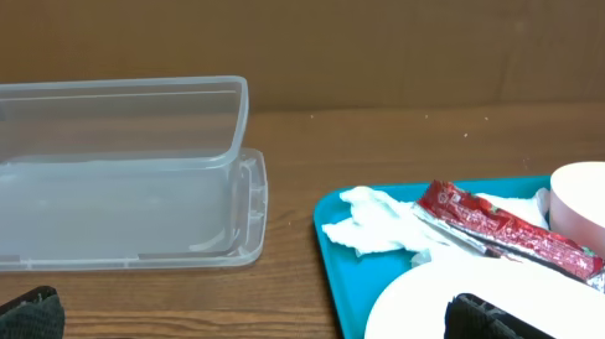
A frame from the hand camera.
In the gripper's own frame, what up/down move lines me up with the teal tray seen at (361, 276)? 14 centimetres down.
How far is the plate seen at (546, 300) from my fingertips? 27 centimetres.
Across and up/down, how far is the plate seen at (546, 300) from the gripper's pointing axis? 19 centimetres to the right, 13 centimetres down.
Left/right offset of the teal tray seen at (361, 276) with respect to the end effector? 8 centimetres to the right.
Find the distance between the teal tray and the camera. 31 centimetres.
